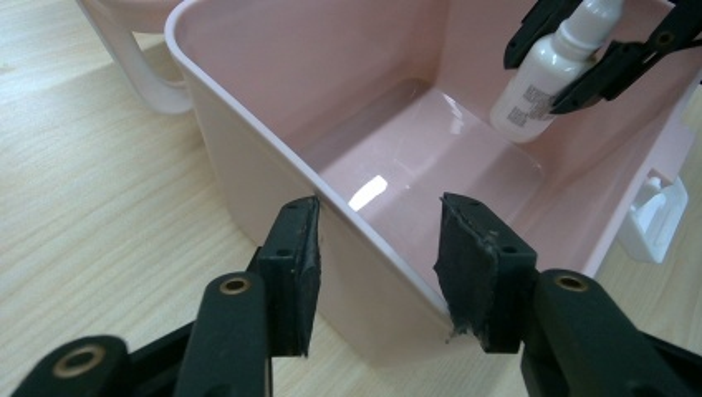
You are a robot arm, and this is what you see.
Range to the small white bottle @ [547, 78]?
About 6.9 in.
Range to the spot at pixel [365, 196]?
About 9.8 in.
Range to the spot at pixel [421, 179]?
About 10.4 in.
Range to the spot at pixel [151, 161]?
About 9.4 in.
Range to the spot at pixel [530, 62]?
About 7.1 in.
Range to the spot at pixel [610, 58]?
About 6.2 in.
